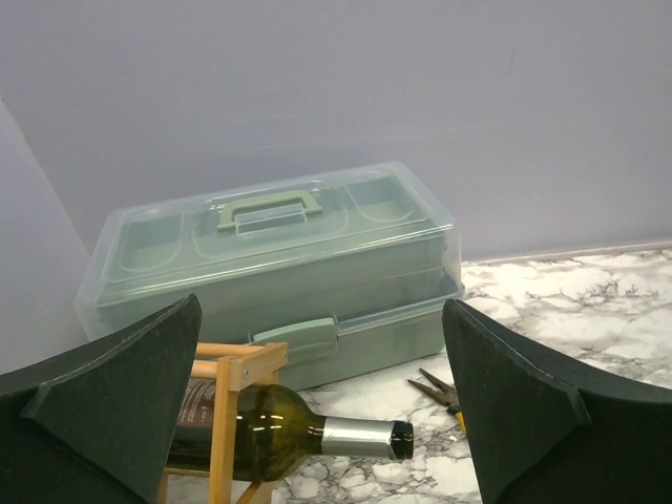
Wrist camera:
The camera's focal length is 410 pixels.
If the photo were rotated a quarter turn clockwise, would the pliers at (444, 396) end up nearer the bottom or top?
bottom

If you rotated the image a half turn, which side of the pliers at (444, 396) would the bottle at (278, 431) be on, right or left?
right

